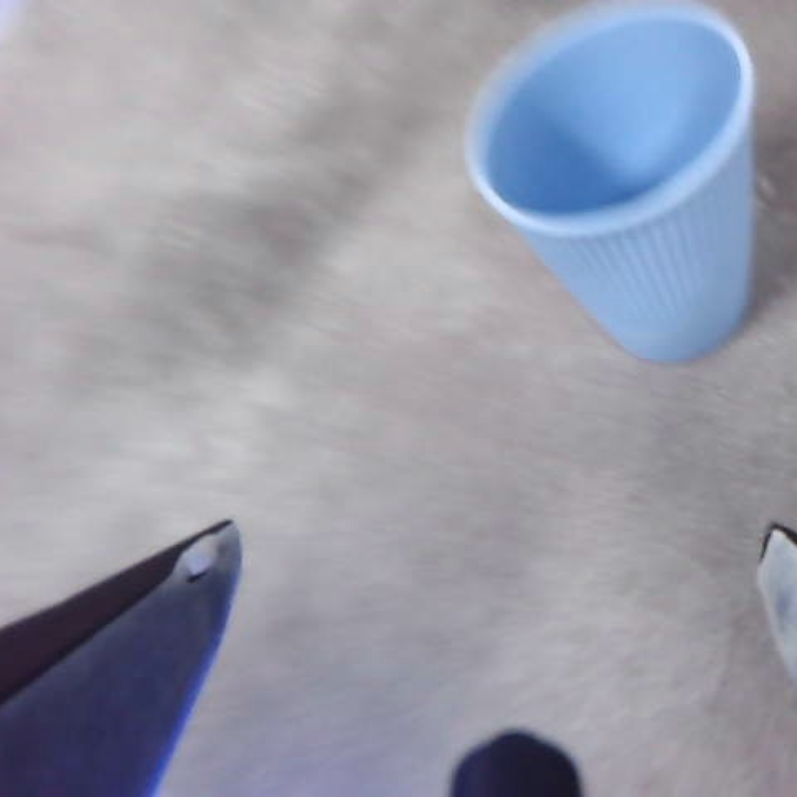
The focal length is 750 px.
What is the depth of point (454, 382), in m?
0.325
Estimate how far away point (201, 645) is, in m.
0.113
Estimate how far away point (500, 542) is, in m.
0.286
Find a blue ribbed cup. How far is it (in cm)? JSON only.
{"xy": [608, 141], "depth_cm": 26.4}
